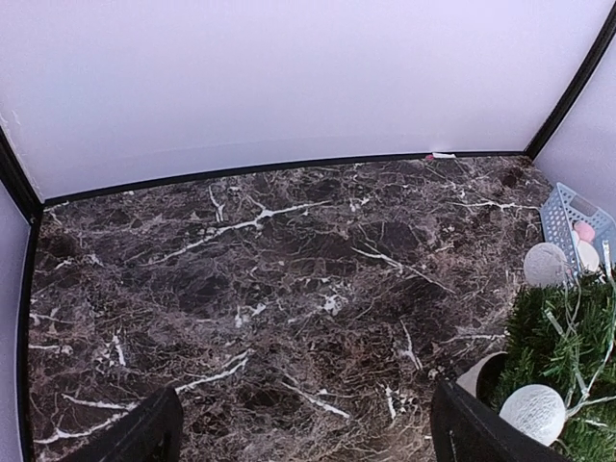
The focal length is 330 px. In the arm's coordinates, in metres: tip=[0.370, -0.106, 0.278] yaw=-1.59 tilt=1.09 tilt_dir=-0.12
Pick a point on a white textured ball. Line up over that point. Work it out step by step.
White textured ball: pixel (544, 260)
Spot straight below the gripper: (262, 439)
Offset right in the picture ≈ 0.261 m
Offset up in the picture ≈ 0.128 m
Picture right, in the arm's axes = (cos(yaw), sin(yaw)) = (cos(-1.59), sin(-1.59)) = (-0.019, -1.000)
Picture up, in the arm's axes = (-sin(yaw), cos(yaw)) = (1.000, -0.019)
Move = offset right × picture right + offset up × picture up = 0.261 × (-0.019, -1.000) + 0.128 × (1.000, -0.019) = (0.123, -0.263) m
Target = tip + move = (0.370, -0.106) + (0.123, -0.263) = (0.493, -0.369) m
Length of the move = √(0.123² + (-0.263)²) = 0.290 m
Lined up before the move (within 0.02 m)? 0.290 ≥ 0.02, so no
